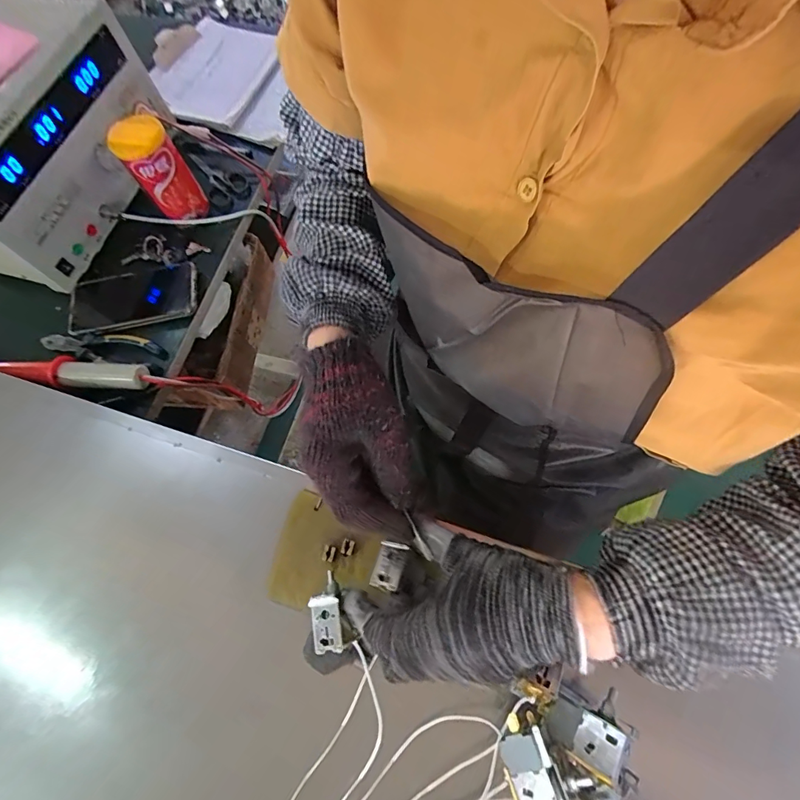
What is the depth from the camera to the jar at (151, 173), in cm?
57.9
